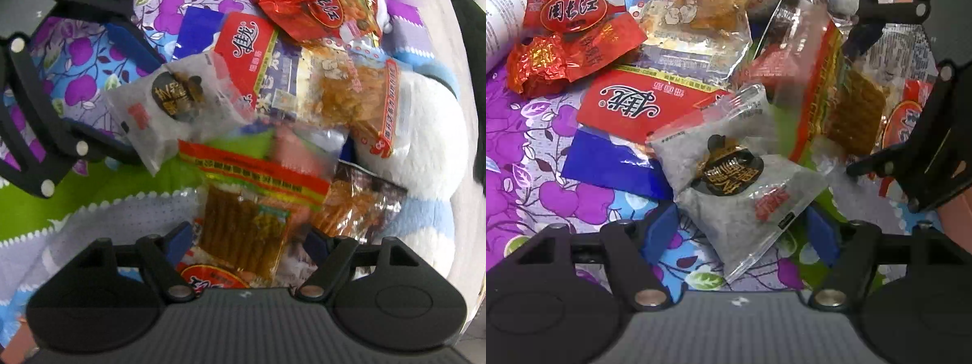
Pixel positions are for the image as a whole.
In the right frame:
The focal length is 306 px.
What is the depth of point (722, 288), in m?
0.135
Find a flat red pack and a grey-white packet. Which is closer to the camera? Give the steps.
Flat red pack: pixel (644, 100), depth ~ 18.2 cm
Grey-white packet: pixel (737, 182), depth ~ 14.8 cm
Depths: 14.8 < 18.2
Answer: grey-white packet
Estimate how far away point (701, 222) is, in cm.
14.4
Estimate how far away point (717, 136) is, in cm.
16.0
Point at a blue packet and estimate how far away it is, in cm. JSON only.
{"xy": [607, 161], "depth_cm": 16.0}
